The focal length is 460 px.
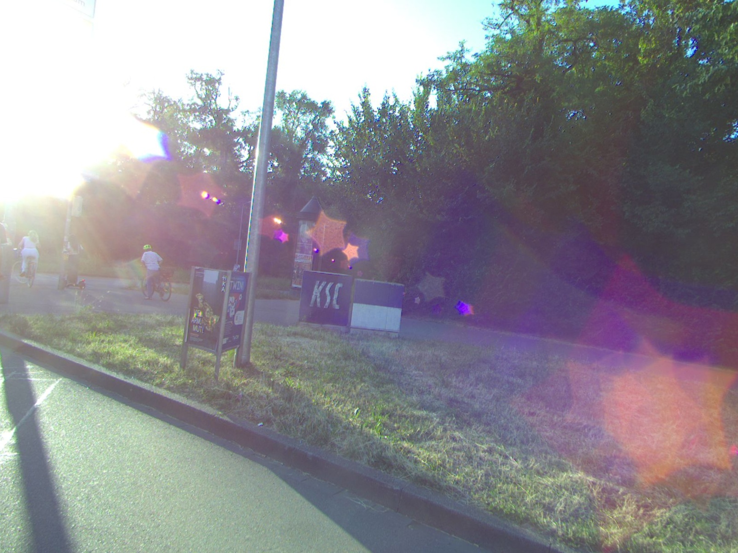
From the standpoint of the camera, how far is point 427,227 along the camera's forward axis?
1695cm

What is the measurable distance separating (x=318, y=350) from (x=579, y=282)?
34.3 feet

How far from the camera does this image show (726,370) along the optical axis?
12.1 metres

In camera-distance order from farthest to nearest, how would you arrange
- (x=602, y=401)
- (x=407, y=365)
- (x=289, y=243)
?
1. (x=289, y=243)
2. (x=407, y=365)
3. (x=602, y=401)

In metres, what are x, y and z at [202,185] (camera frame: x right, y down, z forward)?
(-16.15, -8.53, 45.23)

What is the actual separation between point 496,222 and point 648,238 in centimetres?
455

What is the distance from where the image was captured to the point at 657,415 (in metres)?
5.58

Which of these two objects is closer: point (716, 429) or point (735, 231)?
point (716, 429)

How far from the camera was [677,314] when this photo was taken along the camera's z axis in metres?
12.9

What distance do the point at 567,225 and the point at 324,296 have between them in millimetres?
8810

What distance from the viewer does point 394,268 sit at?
726 inches

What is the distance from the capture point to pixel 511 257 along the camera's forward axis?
17685mm

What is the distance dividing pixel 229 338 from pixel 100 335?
142 inches

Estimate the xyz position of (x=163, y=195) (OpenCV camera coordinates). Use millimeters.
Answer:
(-18215, -6915, 41343)

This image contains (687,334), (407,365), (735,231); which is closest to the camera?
(407,365)

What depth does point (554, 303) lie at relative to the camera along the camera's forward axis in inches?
589

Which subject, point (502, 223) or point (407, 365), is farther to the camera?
point (502, 223)

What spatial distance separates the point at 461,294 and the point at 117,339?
11687 mm

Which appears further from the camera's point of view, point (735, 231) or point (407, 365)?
point (735, 231)

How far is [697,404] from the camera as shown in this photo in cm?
643

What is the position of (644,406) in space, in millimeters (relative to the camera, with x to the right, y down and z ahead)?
(3724, 1697, 5976)

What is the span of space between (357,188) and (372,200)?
959 millimetres

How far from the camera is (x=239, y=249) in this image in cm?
4574
